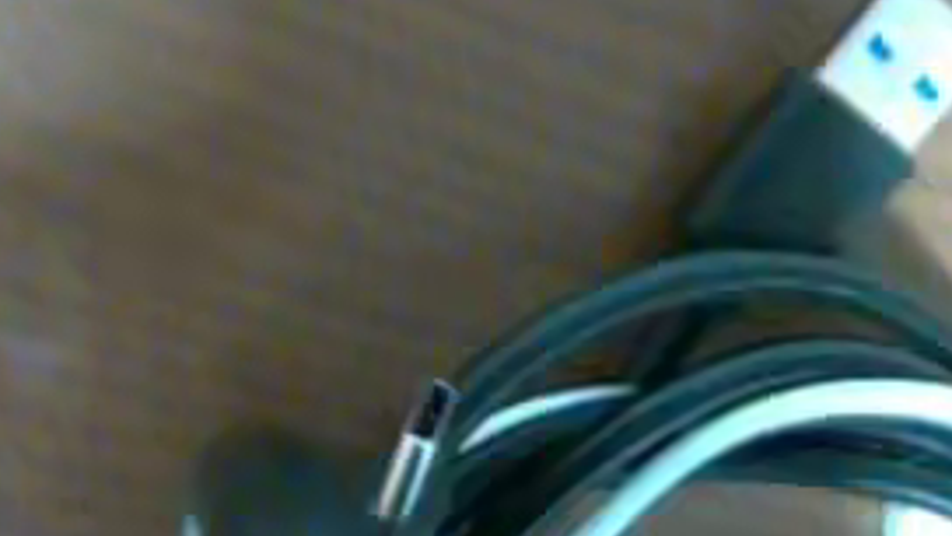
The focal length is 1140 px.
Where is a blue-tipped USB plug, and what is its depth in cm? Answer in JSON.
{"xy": [908, 64], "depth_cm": 11.6}
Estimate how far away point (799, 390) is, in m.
0.11
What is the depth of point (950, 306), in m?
0.12
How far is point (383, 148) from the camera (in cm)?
10.5
